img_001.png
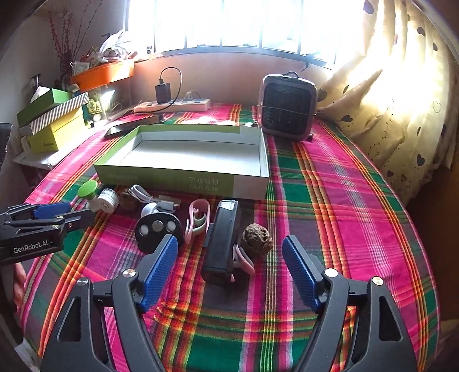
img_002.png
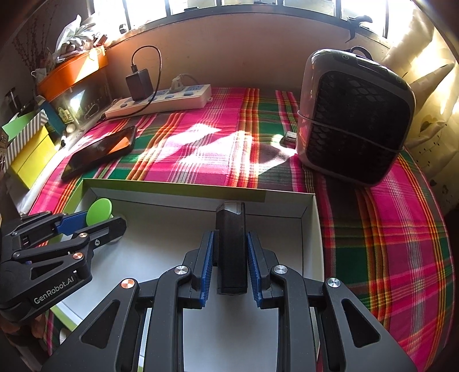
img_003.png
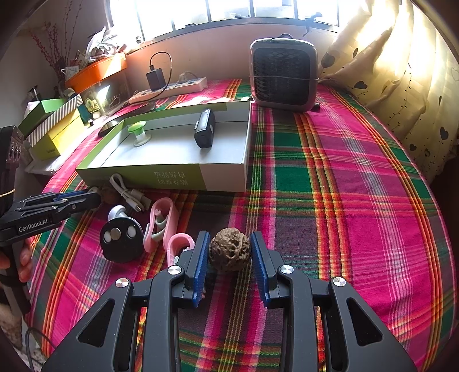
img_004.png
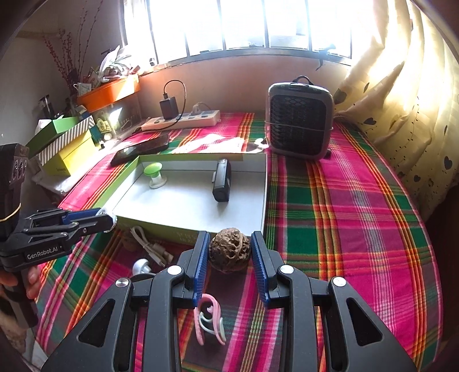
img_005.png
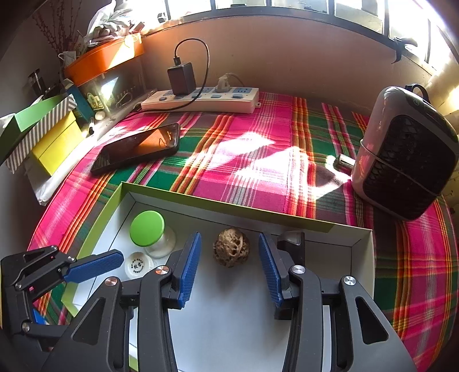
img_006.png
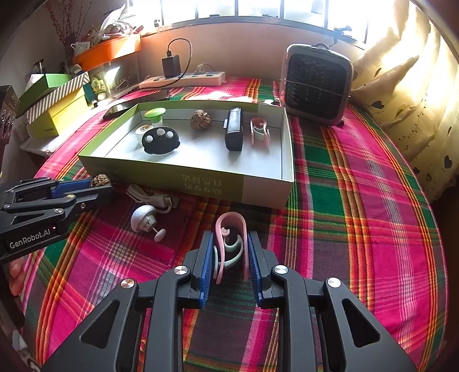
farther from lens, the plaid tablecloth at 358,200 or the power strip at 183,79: the power strip
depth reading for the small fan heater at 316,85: 21 centimeters
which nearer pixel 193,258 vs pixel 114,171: pixel 193,258
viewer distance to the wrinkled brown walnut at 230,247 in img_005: 12 centimeters
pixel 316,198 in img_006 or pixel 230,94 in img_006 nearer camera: pixel 316,198 in img_006
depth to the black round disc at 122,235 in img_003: 13 centimeters
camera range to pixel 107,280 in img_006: 11 centimeters
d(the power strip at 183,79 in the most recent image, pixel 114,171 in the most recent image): 36 centimeters
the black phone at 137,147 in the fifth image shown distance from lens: 24 centimeters
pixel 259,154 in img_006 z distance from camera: 20 centimeters
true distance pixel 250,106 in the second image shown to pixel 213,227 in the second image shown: 24 centimeters
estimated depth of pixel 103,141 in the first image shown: 34 centimeters
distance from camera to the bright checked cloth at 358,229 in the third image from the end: 18 centimeters
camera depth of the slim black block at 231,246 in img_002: 11 centimeters
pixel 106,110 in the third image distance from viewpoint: 50 centimeters
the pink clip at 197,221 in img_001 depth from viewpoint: 17 centimeters
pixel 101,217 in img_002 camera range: 13 centimeters
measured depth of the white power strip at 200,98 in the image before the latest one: 29 centimeters
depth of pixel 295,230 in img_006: 14 centimeters
